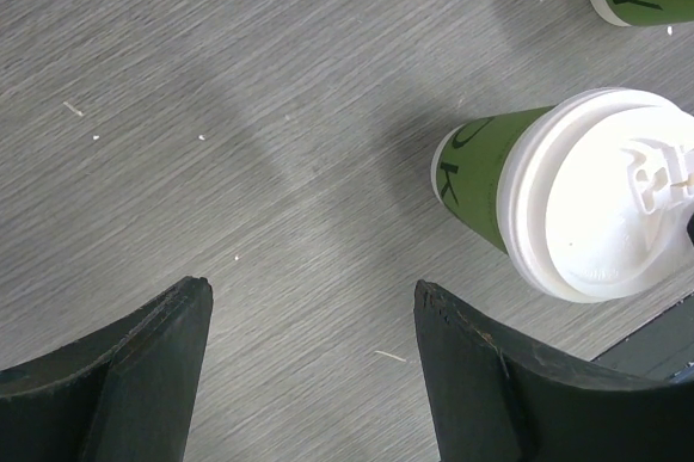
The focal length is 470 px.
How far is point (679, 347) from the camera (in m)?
0.366
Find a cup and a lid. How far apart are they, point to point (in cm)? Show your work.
Cup: pixel (581, 186), depth ≈ 17.6 cm
Lid: pixel (626, 189), depth ≈ 18.0 cm
Gap across the image ≈ 2.0 cm
Depth gap = 18.0 − 17.6 = 0.4 cm
Straight-line distance = √(gap across the image² + depth gap²) = √(2.0² + 0.4²) = 2.0 cm
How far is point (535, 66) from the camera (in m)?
0.291
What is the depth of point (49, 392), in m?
0.061
